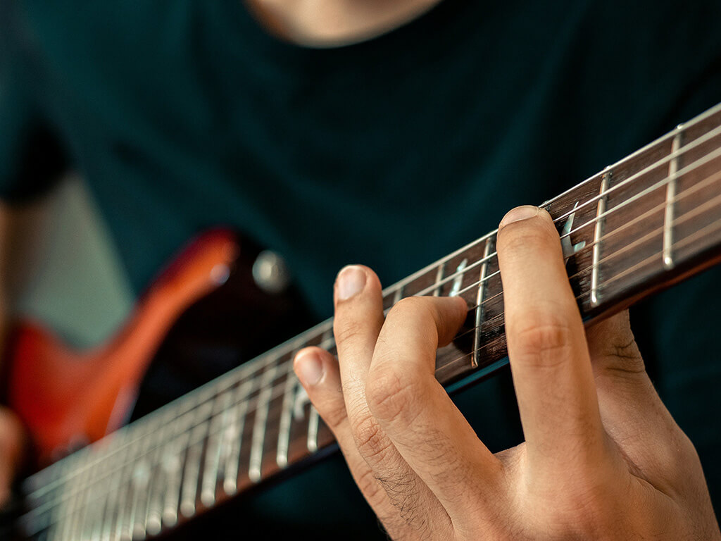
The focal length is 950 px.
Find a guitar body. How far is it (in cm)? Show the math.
Pixel: (113, 366)
Endpoints: (27, 427), (236, 241)
Size in pixels = sqrt((236 - 27)^2 + (427 - 241)^2) = 280 px
Actual size ≈ 18.0 cm
Distance from the camera = focal length * actual size / size in pixels = 950 * 18.0 / 280 = 61.1 cm
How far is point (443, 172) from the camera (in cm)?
52.1
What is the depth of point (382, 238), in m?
0.542
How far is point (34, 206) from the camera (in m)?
0.839
